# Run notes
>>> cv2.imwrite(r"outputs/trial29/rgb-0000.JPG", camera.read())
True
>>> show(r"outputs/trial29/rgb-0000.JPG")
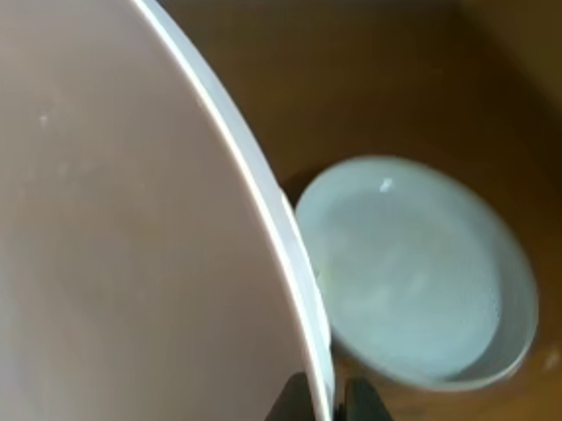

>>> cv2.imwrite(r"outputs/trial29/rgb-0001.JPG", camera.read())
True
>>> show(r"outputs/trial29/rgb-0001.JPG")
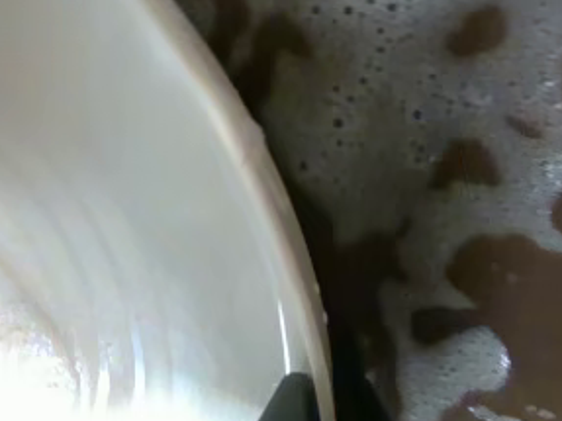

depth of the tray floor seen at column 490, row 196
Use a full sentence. The tray floor seen at column 490, row 196 appears at a camera distance of 3.1 inches.
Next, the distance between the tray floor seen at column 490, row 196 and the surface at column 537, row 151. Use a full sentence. The estimated distance from the surface at column 537, row 151 to the tray floor seen at column 490, row 196 is 0.3 inches.
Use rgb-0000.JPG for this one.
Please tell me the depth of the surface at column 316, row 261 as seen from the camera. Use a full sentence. The photo places the surface at column 316, row 261 at a depth of 16.9 inches.
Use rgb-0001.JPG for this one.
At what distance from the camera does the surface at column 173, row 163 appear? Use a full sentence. Seen from the camera, the surface at column 173, row 163 lies at a depth of 3.5 inches.
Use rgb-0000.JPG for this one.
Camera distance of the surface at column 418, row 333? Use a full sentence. From the lens, the surface at column 418, row 333 is about 16.5 inches away.
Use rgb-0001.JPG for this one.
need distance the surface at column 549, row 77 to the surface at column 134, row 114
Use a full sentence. The actual distance between the surface at column 549, row 77 and the surface at column 134, row 114 is close to 2.1 inches.
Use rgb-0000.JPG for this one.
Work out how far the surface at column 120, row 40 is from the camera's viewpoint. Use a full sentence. The distance from the camera to the surface at column 120, row 40 is 4.1 inches.
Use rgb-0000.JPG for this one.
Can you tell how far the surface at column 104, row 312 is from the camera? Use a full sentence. From the lens, the surface at column 104, row 312 is about 4.8 inches away.
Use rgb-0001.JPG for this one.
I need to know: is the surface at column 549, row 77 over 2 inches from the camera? yes
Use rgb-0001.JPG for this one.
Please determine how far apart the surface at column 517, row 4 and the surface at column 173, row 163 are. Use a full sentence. The distance separating the surface at column 517, row 4 and the surface at column 173, row 163 is roughly 1.9 inches.
